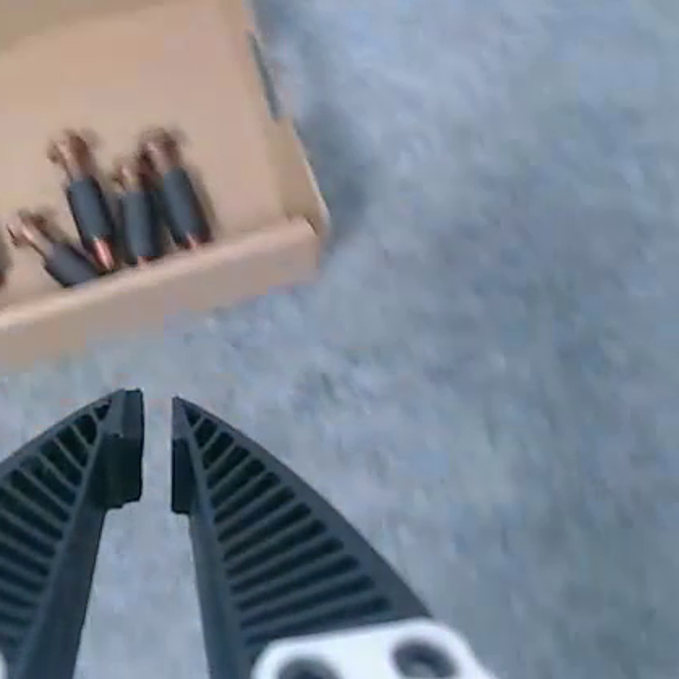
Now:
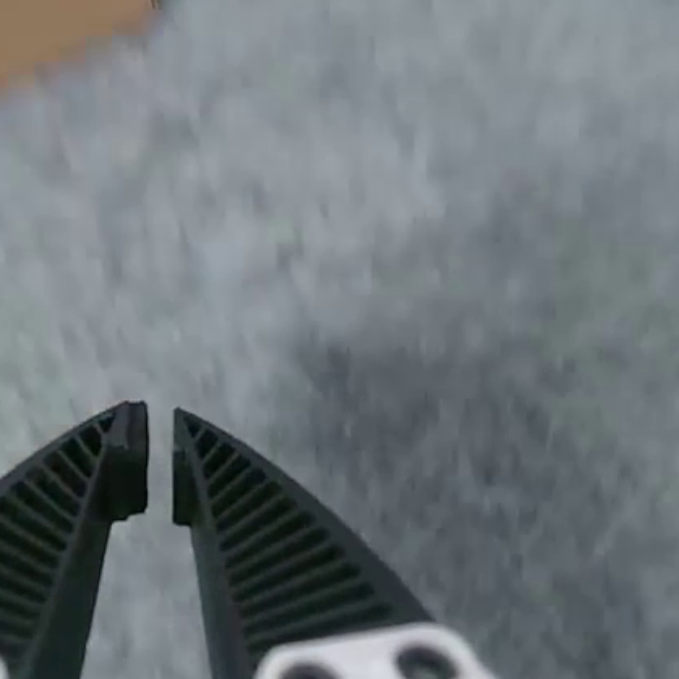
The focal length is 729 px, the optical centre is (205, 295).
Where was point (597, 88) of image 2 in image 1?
[651, 420]
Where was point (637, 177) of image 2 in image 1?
[666, 505]
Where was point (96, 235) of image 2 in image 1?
hidden
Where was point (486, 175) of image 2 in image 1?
[557, 480]
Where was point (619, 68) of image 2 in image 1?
[672, 405]
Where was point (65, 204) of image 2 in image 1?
hidden
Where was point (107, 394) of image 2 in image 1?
hidden
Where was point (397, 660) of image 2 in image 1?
on the gripper
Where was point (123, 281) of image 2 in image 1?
hidden
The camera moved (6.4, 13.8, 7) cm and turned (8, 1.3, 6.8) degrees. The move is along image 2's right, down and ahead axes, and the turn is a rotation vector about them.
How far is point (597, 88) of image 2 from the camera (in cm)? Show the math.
In image 1: (651, 420)
Lens distortion: small
With the camera's turn undone = (651, 420) rotated by (-8, -1.3, -6.8) degrees = (659, 471)
Disparity in y = 471 - 88 = 383 px
Pixels from centre = 471 - 295 = 176 px
Depth = (focal length * move down - pixels from centre * move ahead) / disparity = (729 * 13.8 - 176 * 7) / 383 = (10060.2 - 1232) / 383 = 8828.2 / 383 = 23.1 cm
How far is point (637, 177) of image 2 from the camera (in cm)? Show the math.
In image 1: (666, 505)
Lens distortion: small
With the camera's turn undone = (666, 505) rotated by (-8, -1.3, -6.8) degrees = (692, 558)
Disparity in y = 558 - 177 = 381 px
Pixels from centre = 558 - 295 = 263 px
Depth = (focal length * move down - pixels from centre * move ahead) / disparity = (729 * 13.8 - 263 * 7) / 381 = (10060.2 - 1841) / 381 = 8219.2 / 381 = 21.6 cm
